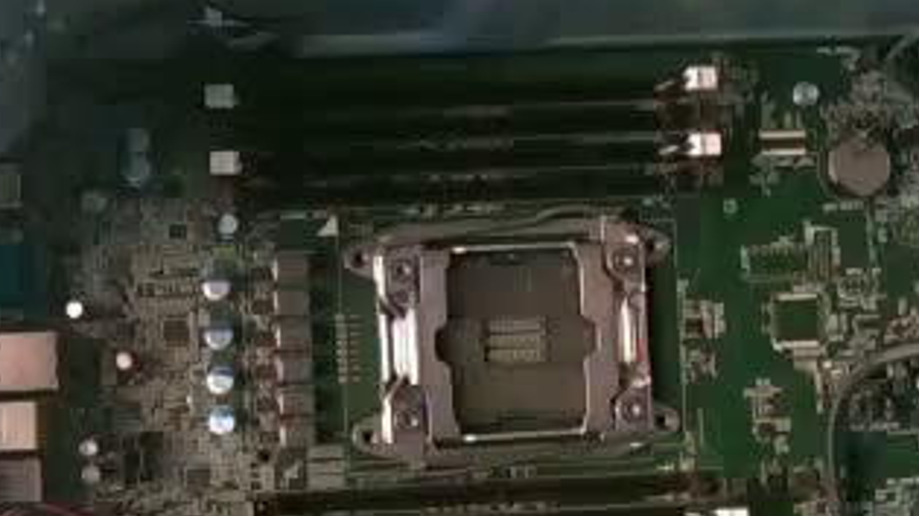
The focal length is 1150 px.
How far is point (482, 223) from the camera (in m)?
0.361
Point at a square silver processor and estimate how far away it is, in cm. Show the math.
Location: (512, 322)
Opposite edges: (383, 346), (645, 329)
Apparent size = √((645 - 383)² + (346 - 329)²) = 263 px
Actual size ≈ 8.2 cm
Depth = focal length × actual size / apparent size = 1150 × 8.2 / 263 = 35.9 cm
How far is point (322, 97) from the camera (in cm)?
36.0
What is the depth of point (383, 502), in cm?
35.7
